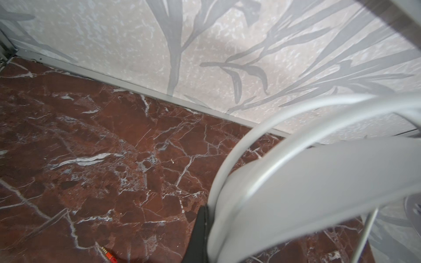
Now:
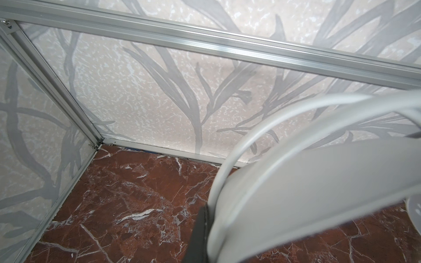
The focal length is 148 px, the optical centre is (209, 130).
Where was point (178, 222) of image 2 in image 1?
[144, 169]
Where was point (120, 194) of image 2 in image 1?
[54, 132]
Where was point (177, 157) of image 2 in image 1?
[143, 95]
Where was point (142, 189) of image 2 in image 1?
[92, 127]
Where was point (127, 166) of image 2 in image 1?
[66, 96]
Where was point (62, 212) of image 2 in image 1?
out of view
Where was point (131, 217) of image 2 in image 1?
[75, 161]
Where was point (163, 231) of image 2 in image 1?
[124, 179]
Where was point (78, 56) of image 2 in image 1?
out of view
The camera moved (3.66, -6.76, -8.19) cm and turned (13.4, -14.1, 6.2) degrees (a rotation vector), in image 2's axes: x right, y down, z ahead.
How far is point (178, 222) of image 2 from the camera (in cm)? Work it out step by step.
Same point in image 1: (144, 169)
Lens distortion: small, but non-square pixels can throw off triangulation
Estimated depth ≈ 42.4 cm
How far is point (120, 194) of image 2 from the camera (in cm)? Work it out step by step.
Same point in image 1: (54, 132)
Lens distortion: small, but non-square pixels can throw off triangulation
Estimated depth ≈ 45.3 cm
